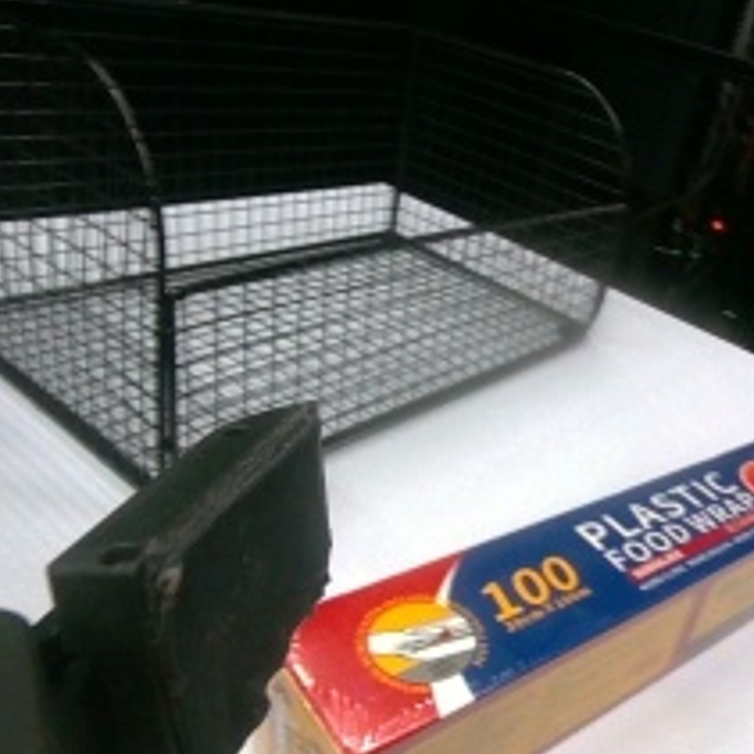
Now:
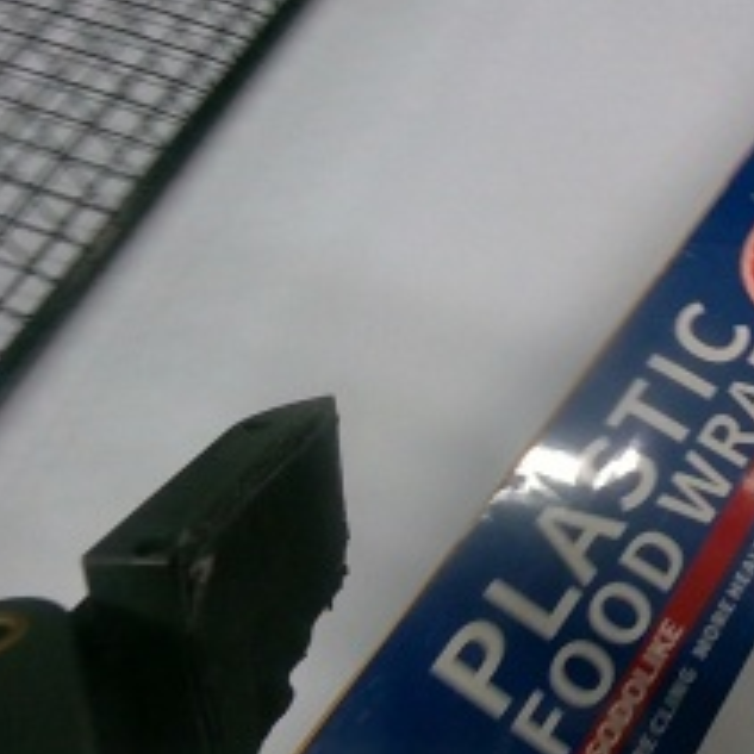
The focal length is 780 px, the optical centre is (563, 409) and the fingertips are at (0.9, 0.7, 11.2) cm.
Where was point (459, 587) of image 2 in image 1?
[590, 511]
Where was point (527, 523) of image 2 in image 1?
[622, 505]
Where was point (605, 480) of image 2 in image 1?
[663, 506]
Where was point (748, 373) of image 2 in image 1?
[733, 499]
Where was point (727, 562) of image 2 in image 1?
[709, 544]
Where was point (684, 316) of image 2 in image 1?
[709, 474]
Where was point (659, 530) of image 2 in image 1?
[681, 526]
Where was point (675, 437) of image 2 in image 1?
[696, 505]
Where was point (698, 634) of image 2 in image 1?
[691, 558]
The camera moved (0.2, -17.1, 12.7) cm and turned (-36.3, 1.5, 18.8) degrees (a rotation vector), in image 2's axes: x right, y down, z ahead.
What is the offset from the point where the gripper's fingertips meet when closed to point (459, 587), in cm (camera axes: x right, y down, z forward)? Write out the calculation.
In image 1: (590, 511)
Lens distortion: small
Corrected for the turn = (590, 511) rotated by (36.3, -1.5, -18.8) degrees = (517, -24)
Shift in y = -24 − 587 = -611 px
Pixels from centre = -24 − 409 = -433 px
Depth = (focal length × move down − pixels from centre × move ahead) / shift = (780 × (-17.1) − (-433) × 12.7) / (-611) = (-13338 − (-5499.1)) / (-611) = -7838.9 / (-611) = 12.8 cm
Right of the camera = (x − centre x) × depth / focal length = (459 − 563) × 12.8 / 780 = -1.7 cm
Down from the camera = (y − centre y) × depth / focal length = (587 − 409) × 12.8 / 780 = 2.9 cm
Offset = (right, down, depth) − fingertips = (-1.7, 2.9, 12.8) − (0.9, 0.7, 11.2) = (-2.6, 2.2, 1.6) cm
Between the fingers? no
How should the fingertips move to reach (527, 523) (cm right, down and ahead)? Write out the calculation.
In image 1: (622, 505)
Lens distortion: small
Corrected for the turn = (622, 505) rotated by (36.3, -1.5, -18.8) degrees = (549, -44)
Shift in y = -44 − 523 = -567 px
Pixels from centre = -44 − 409 = -453 px
Depth = (focal length × move down − pixels from centre × move ahead) / shift = (780 × (-17.1) − (-453) × 12.7) / (-567) = (-13338 − (-5753.1)) / (-567) = -7584.9 / (-567) = 13.4 cm
Right of the camera = (x − centre x) × depth / focal length = (527 − 563) × 13.4 / 780 = -0.6 cm
Down from the camera = (y − centre y) × depth / focal length = (523 − 409) × 13.4 / 780 = 2.0 cm
Offset = (right, down, depth) − fingertips = (-0.6, 2.0, 13.4) − (0.9, 0.7, 11.2) = (-1.5, 1.3, 2.2) cm
Between the fingers? no
